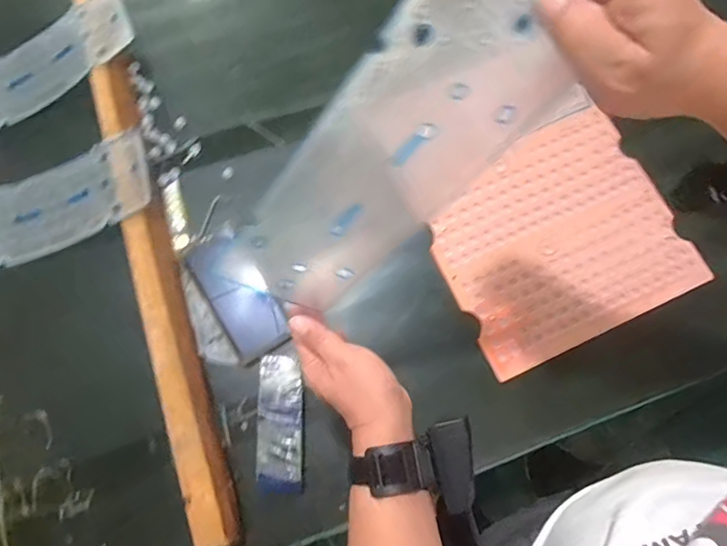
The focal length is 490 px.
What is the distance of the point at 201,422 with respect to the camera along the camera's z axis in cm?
51.7

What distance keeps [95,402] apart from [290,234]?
390 mm

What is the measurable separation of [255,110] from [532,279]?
0.420 meters

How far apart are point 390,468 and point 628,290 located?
1.272 ft

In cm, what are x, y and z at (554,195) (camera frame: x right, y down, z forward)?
(24.2, -9.8, 61.6)

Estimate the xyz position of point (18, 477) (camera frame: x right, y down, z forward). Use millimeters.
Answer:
(-370, 220, 521)

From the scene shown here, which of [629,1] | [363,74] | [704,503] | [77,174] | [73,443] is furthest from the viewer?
[77,174]

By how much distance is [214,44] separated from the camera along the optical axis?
677 millimetres

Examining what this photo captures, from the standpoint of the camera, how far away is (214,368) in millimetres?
550

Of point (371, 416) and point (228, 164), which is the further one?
point (228, 164)

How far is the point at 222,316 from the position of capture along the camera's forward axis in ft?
1.854

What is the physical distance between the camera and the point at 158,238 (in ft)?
1.860

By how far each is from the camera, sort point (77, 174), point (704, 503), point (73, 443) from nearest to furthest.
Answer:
point (704, 503)
point (73, 443)
point (77, 174)

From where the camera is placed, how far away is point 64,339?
1.887 feet

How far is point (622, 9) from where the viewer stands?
0.745 ft

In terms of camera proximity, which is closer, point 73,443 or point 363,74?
point 363,74

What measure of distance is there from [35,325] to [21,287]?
48mm

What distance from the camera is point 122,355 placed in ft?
2.001

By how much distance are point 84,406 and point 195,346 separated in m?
0.152

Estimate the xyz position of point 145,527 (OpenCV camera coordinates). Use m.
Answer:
(-0.243, 0.284, 0.543)

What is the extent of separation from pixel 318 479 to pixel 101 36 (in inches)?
24.19

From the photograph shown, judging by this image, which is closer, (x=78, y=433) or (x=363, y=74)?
(x=363, y=74)

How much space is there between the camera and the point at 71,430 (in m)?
0.544
